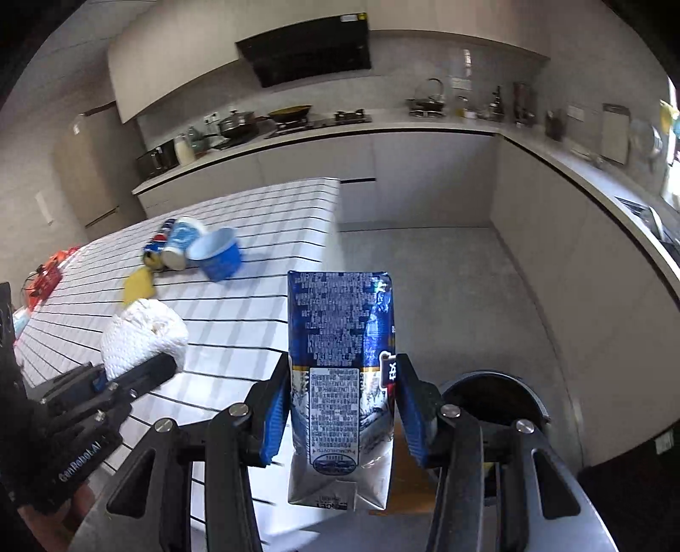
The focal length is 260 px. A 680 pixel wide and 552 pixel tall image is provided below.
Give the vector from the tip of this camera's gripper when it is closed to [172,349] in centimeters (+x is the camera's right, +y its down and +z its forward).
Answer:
(-10.5, -0.2, 0.4)

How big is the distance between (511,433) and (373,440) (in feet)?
0.170

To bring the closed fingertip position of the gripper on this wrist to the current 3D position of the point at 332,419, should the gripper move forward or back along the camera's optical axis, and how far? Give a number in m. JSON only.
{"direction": "back", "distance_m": 0.039}

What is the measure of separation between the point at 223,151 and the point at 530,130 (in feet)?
7.359

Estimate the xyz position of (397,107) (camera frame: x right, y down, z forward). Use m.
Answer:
(0.430, -1.430, 1.608)

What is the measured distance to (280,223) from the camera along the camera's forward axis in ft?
1.467

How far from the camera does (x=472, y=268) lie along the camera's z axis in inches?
58.54

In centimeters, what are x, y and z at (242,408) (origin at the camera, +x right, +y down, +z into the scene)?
(-3.3, 3.9, 7.7)

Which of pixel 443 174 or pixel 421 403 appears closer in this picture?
pixel 421 403

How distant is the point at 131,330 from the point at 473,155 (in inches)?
71.51

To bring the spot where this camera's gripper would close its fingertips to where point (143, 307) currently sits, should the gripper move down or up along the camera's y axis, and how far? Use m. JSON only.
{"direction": "up", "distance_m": 0.027}

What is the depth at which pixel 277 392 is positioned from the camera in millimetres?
90

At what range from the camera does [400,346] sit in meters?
1.205

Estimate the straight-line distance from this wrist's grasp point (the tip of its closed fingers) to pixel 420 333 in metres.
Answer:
1.181

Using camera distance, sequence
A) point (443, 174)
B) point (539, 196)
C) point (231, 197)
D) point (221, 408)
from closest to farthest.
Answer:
point (221, 408), point (231, 197), point (539, 196), point (443, 174)

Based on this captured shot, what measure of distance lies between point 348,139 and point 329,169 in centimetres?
24.5

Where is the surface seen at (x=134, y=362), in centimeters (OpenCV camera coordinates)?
(-12.0, 4.0, 11.2)

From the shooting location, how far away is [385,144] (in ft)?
4.570

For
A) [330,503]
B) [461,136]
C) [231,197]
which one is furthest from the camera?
[461,136]

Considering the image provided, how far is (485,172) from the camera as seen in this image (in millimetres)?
1422

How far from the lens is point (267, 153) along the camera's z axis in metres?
1.475

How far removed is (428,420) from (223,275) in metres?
0.345

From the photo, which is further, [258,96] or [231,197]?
[258,96]

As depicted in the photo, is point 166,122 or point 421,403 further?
point 166,122

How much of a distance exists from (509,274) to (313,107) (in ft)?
6.116

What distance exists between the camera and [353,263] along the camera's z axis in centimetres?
166.8

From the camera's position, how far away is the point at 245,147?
145.5cm
